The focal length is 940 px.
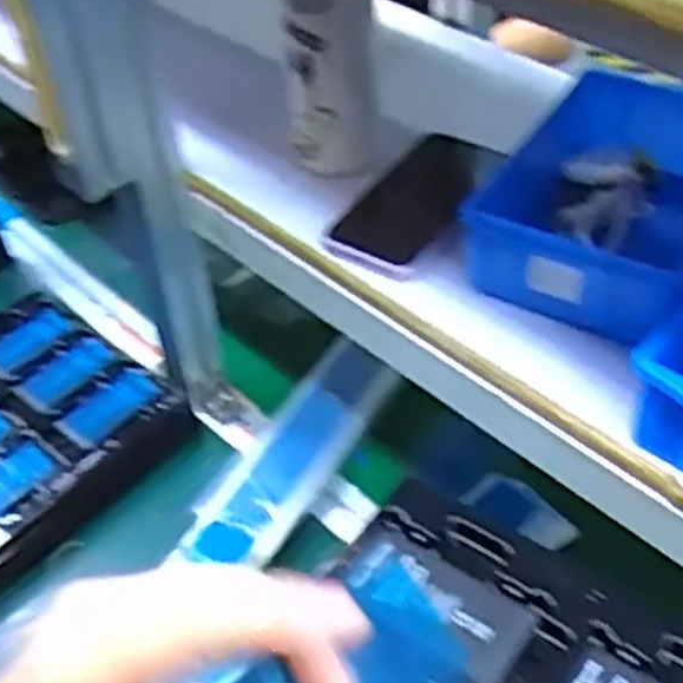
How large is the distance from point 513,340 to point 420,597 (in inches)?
8.58

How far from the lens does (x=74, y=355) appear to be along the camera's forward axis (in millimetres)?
837

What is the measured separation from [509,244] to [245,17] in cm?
67.3

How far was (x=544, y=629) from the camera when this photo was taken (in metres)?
0.414

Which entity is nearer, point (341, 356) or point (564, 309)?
point (564, 309)

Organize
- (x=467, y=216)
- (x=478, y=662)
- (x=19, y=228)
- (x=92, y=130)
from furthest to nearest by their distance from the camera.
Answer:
(x=19, y=228) → (x=92, y=130) → (x=467, y=216) → (x=478, y=662)

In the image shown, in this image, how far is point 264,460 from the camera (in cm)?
75.1

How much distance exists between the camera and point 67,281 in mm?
970

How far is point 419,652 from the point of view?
40.6 centimetres

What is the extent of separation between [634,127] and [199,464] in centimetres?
42.2

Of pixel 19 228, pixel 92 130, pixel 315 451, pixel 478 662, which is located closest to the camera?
pixel 478 662

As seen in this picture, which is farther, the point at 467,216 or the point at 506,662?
the point at 467,216

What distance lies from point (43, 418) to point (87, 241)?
25.9cm

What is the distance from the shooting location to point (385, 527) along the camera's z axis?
45.5 centimetres

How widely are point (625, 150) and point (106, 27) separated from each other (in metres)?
0.363

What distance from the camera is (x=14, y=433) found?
77.0 centimetres

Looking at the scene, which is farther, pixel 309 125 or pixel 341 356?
pixel 341 356

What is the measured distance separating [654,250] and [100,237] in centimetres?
57.0

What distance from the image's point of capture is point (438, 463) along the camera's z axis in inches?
30.32

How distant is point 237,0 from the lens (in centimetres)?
108.1

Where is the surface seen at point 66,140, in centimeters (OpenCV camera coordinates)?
(-18.2, -13.2, 62.4)

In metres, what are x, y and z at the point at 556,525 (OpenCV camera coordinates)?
(0.168, 0.144, 0.728)

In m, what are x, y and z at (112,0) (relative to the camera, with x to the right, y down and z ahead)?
(-0.144, -0.214, 0.595)
